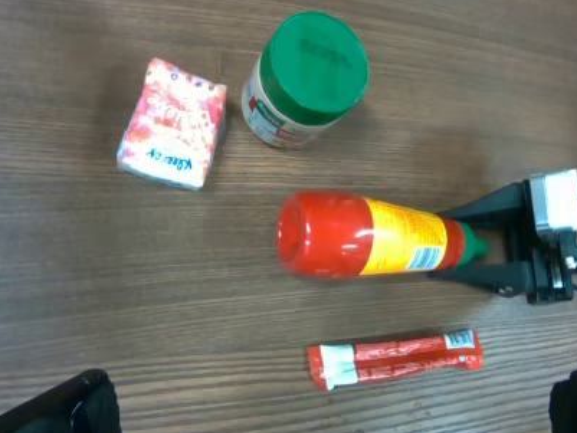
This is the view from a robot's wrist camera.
Determine the left-right offset of the sauce bottle at x=348, y=236 from the fingertips. Measure in m.
Answer:
0.005 meters to the right.
how far forward must the claw go to be level with the sauce bottle at x=348, y=236
Options: 0.202 meters | 0.068 meters | 0.348 meters | 0.117 meters
Answer:
0.202 meters
